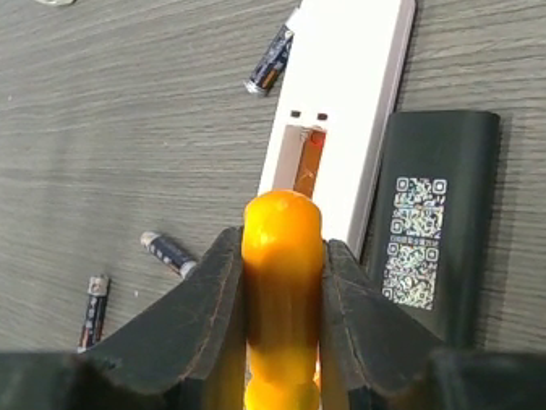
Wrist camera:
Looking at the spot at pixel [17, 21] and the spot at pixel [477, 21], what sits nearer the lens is the spot at pixel [477, 21].
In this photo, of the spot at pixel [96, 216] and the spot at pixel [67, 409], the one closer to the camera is the spot at pixel [67, 409].
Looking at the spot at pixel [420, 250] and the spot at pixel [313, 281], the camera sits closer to the spot at pixel [313, 281].
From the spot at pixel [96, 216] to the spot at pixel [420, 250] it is 22.5 centimeters.
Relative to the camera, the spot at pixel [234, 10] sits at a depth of 30.4 centimeters.
